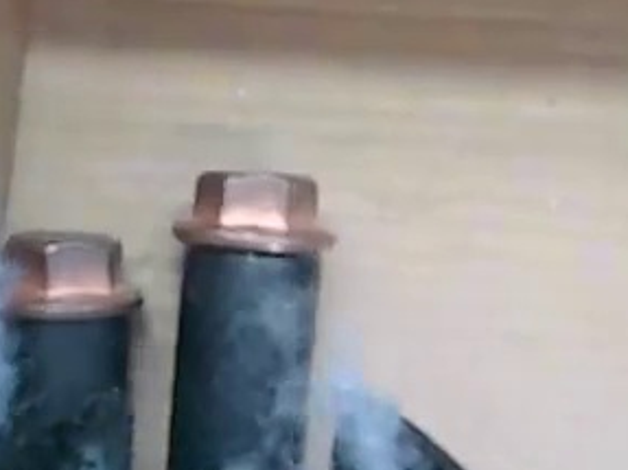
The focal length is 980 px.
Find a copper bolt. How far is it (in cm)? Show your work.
Position in the image: (68, 274)
Endpoints: (16, 275), (121, 275)
Size in the image = 121 - 16 = 105 px
Physical size: about 1.3 cm
Distance = focal length * physical size / size in the image = 980 * 1.3 / 105 = 12.1 cm
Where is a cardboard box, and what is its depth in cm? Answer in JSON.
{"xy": [565, 38], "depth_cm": 13.8}
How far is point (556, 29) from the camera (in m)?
0.138
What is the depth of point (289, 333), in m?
0.123
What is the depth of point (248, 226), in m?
0.121
